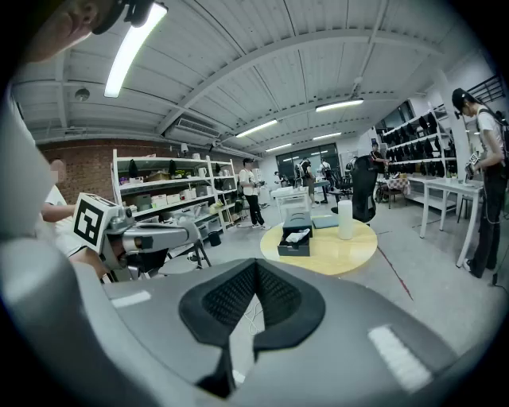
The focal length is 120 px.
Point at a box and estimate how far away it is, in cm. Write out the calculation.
Position in the image: (299, 221)
Opposite edges: (283, 224), (311, 224)
Apparent size = 311 - 283 = 28 px
True size ≈ 15.0 cm
Distance = focal length * true size / apparent size = 120 * 15.0 / 28 = 64.3 cm
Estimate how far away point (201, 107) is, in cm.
209.3
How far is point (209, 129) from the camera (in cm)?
274.8
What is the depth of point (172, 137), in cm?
242.2
